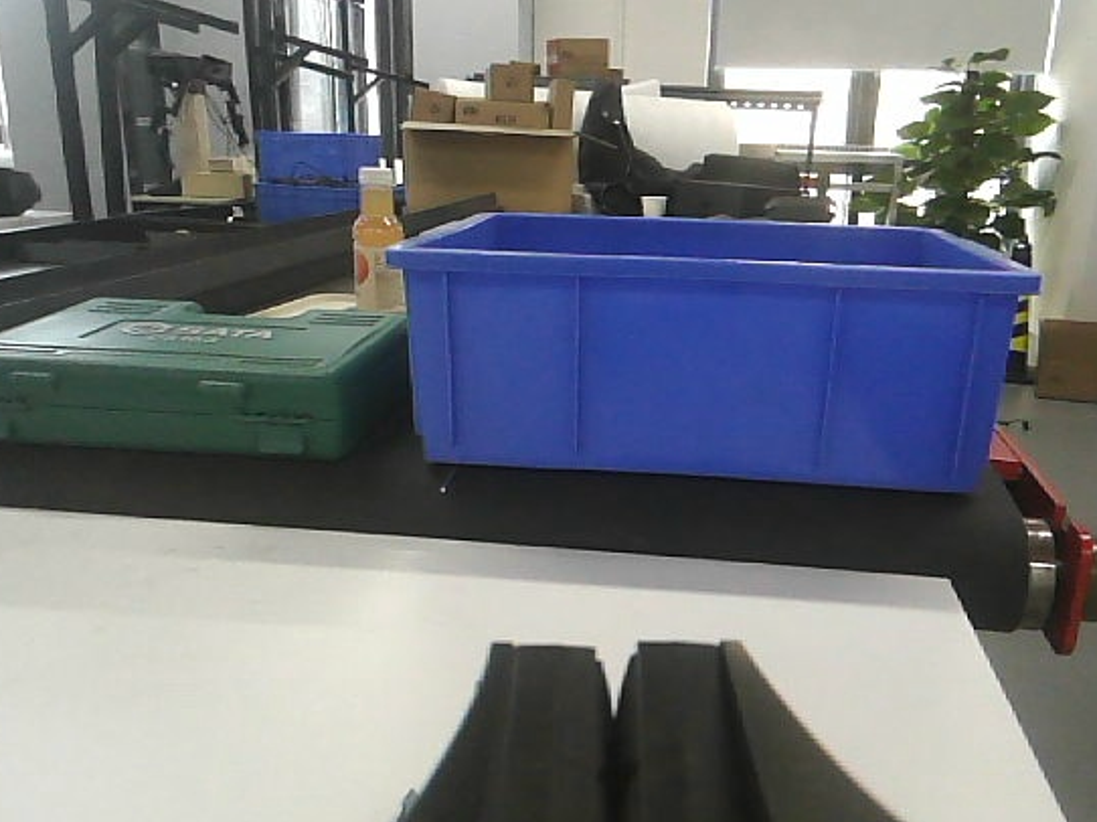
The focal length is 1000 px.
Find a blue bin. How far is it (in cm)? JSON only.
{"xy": [709, 349], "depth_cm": 74.7}
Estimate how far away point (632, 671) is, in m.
0.108
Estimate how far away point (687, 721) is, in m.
0.099
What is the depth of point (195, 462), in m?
0.811
